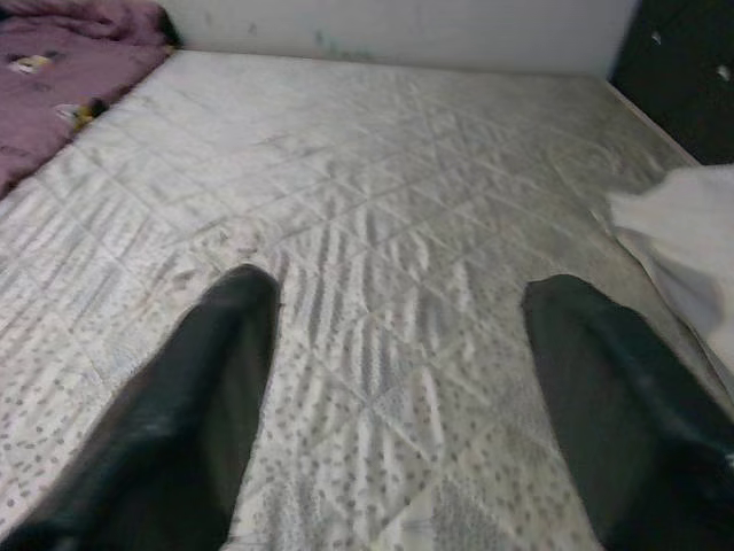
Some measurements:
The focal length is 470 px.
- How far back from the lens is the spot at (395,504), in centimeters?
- About 43.2 cm
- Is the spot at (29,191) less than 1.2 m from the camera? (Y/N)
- Y
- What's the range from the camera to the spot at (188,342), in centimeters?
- About 6.9 cm
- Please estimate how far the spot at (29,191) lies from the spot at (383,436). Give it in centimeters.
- About 71.0 cm
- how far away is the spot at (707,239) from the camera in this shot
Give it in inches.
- About 24.3 in
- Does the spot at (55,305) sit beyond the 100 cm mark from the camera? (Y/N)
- N
